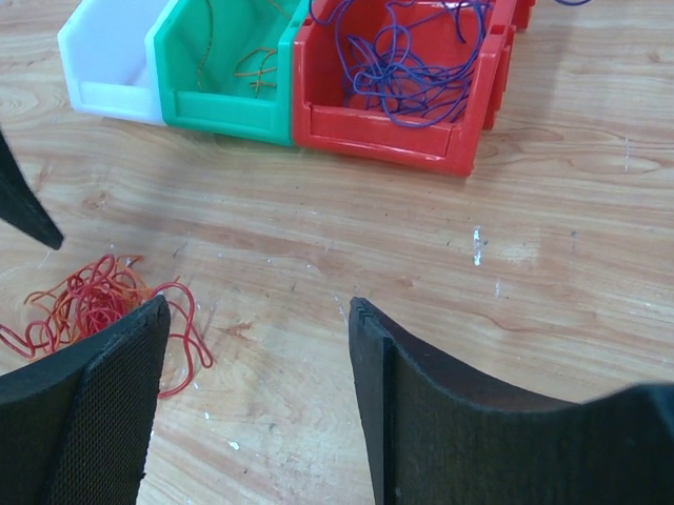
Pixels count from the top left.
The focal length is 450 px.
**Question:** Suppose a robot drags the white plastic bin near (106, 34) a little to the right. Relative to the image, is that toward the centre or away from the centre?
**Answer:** toward the centre

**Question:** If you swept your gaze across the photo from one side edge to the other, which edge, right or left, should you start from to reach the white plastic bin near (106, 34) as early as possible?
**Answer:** left

